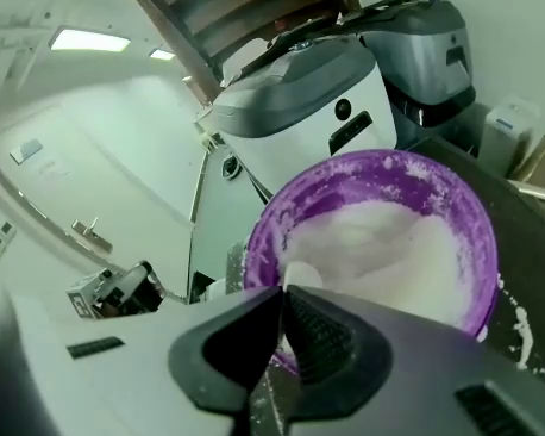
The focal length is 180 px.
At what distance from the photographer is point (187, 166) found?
297.6 centimetres

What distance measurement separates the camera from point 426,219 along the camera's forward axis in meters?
0.128

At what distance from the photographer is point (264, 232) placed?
159 mm

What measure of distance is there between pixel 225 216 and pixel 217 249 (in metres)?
0.436

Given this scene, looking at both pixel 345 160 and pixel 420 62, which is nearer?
pixel 345 160

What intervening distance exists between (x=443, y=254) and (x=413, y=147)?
0.291 meters

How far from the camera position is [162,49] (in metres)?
2.238

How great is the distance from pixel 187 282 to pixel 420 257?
2212mm

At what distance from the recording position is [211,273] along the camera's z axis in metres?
1.769

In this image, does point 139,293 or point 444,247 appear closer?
point 444,247

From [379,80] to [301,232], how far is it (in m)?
0.518

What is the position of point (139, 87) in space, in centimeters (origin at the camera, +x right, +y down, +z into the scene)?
(-256.4, -236.0, 243.7)

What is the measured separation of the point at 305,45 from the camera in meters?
0.286

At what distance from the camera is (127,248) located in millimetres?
1505

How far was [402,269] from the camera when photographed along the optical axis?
0.133 meters

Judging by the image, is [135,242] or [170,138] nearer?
[135,242]

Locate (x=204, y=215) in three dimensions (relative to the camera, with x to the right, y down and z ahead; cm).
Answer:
(-96.4, -3.1, 246.1)

